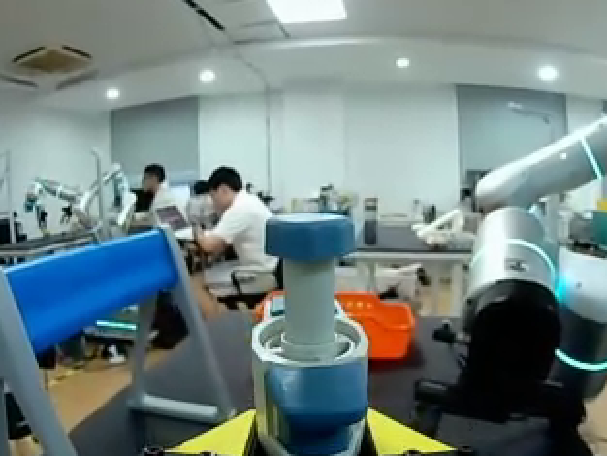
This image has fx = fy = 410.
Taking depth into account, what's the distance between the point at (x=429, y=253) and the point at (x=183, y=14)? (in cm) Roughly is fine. 280 cm
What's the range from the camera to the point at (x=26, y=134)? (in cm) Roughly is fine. 445 cm
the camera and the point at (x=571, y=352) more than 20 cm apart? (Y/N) Y
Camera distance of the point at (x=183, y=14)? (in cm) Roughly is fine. 310 cm
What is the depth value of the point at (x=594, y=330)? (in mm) 393 mm
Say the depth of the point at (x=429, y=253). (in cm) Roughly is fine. 200 cm
